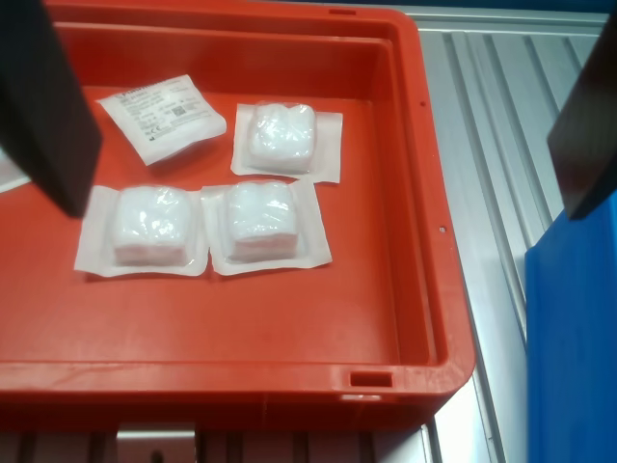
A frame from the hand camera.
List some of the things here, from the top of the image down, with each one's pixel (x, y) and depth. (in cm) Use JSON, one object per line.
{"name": "white gauze package", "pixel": [161, 120], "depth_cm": 43.8}
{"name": "white gauze package", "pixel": [290, 140], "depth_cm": 44.3}
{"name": "white gauze package", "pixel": [12, 177], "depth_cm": 42.7}
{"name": "white gauze package", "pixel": [252, 226], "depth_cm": 39.5}
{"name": "white gauze package", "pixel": [140, 229], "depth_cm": 38.8}
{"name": "blue plastic bin", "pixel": [572, 271], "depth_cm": 35.8}
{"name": "red plastic tray", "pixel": [378, 336], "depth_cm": 39.3}

